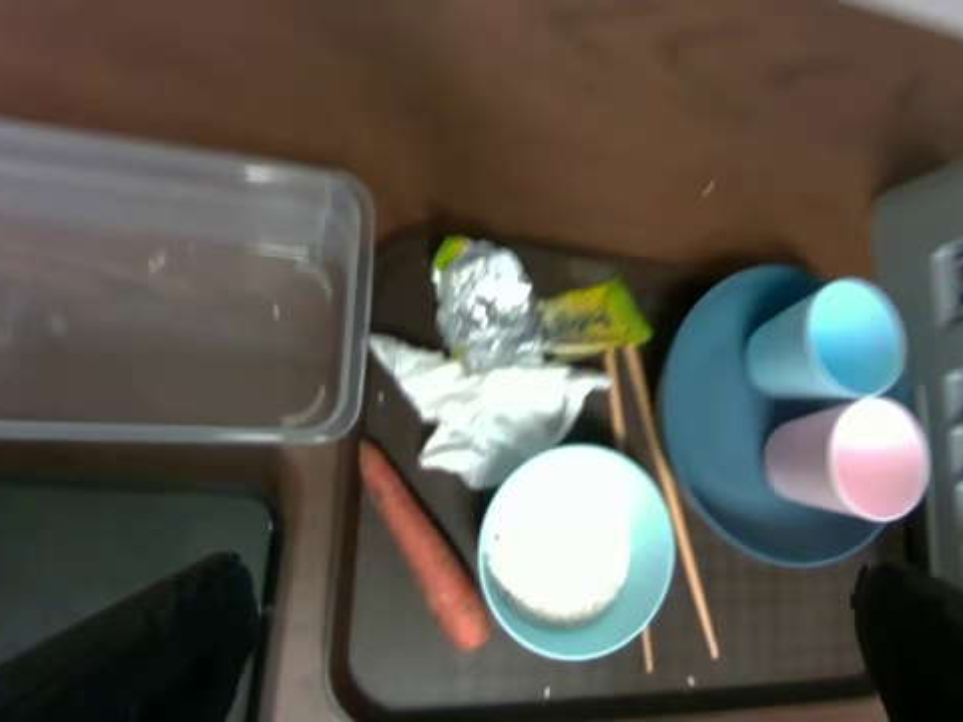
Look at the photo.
Query: Camera-to-pink cup near [845, 454] range?
Result: 40.8 centimetres
Query: Is the pink cup near [845, 454]'s width under 10 centimetres?
Result: yep
Query: What distance separates the orange carrot near [454, 600] from the camera?
Result: 36.4 centimetres
Query: how far away is the orange carrot near [454, 600] from the pink cup near [845, 454]
Result: 25.4 centimetres
